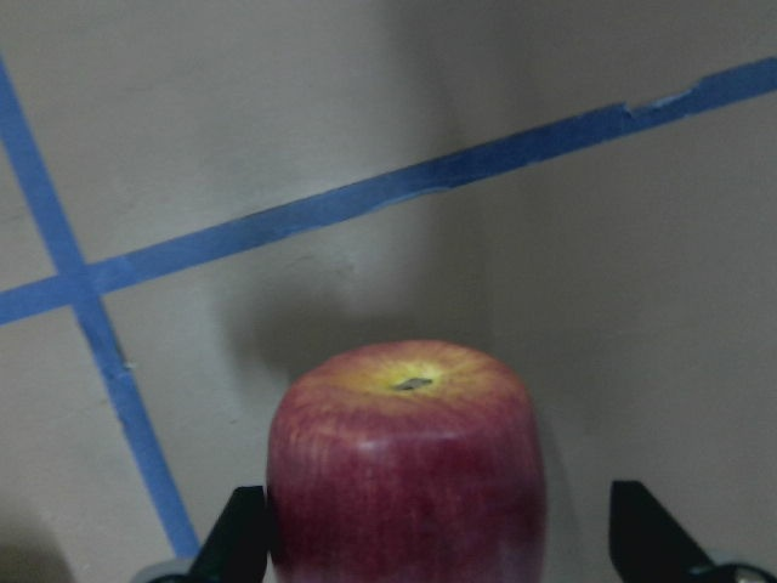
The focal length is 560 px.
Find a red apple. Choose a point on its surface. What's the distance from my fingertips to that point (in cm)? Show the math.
Where the fingertips would meet: pixel (435, 495), depth ≈ 16.0 cm
Red apple: pixel (406, 462), depth ≈ 12.7 cm
Forward = object depth - fingertip depth = 12.7 - 16.0 = -3.3 cm
Right of the fingertips ≈ -0.9 cm
Down from the fingertips ≈ -1.9 cm
Straight-line distance = √(forward² + right² + down²) = √((-3.3)² + (-0.9)² + (-1.9)²) = 3.9 cm
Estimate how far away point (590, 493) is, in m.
0.193
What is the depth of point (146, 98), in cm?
16.4
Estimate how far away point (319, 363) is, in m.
0.182
